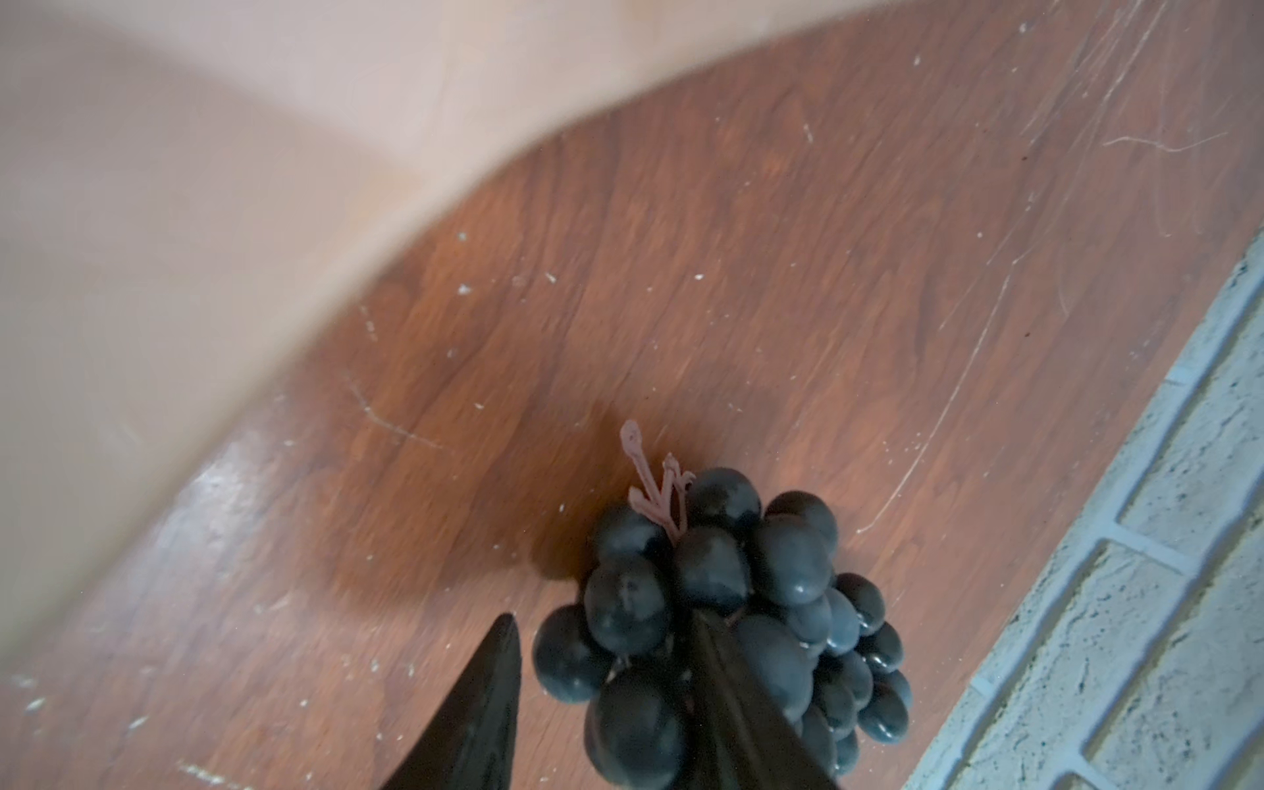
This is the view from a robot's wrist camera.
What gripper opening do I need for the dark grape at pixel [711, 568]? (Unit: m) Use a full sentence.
The span of the dark grape at pixel [711, 568] from edge to edge is 0.016 meters.
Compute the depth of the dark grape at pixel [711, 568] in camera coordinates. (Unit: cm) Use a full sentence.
The distance between the lens and the dark grape at pixel [711, 568] is 9.2 centimeters.
